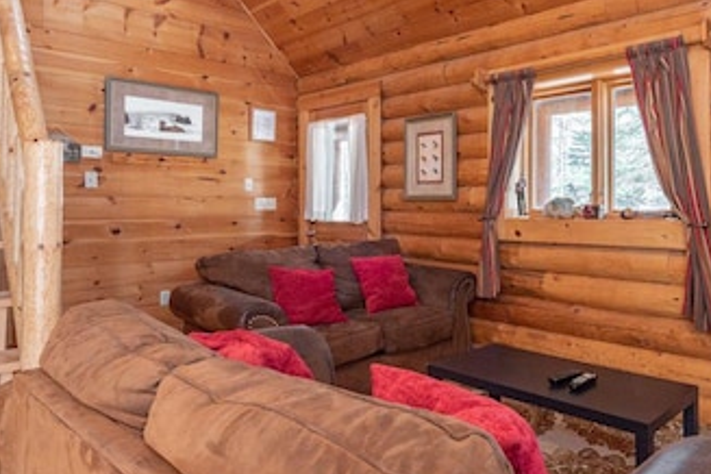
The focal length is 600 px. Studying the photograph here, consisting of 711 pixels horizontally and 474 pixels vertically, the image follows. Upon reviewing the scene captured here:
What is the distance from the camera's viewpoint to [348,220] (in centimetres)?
543

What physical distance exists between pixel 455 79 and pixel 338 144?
1527 millimetres

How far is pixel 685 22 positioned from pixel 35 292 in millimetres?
3322

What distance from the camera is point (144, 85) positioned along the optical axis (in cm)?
494

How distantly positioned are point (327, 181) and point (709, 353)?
359 centimetres

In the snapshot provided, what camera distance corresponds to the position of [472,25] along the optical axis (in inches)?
166

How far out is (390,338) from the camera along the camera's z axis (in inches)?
149

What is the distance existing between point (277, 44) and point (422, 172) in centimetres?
198

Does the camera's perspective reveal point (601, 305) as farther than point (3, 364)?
Yes

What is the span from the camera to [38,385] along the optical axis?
5.41ft

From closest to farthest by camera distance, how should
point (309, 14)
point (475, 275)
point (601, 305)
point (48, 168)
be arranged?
point (48, 168), point (601, 305), point (475, 275), point (309, 14)

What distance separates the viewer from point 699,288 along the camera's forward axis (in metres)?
2.97

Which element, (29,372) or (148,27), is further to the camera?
(148,27)

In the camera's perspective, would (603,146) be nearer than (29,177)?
No

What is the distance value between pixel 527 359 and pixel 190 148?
3.39 m

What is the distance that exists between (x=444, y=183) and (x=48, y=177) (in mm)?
2752

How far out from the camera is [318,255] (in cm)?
448

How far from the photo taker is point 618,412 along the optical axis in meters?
2.13

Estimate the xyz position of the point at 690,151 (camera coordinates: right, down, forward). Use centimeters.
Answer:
(183, -47, 297)

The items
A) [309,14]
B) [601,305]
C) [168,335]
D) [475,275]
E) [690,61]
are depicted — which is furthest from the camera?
[309,14]

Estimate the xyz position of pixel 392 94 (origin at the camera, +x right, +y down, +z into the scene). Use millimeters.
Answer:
(343, -1209, 5005)

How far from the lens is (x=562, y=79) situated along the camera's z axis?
12.2 ft

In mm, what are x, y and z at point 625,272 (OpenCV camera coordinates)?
(1651, 220, 3421)
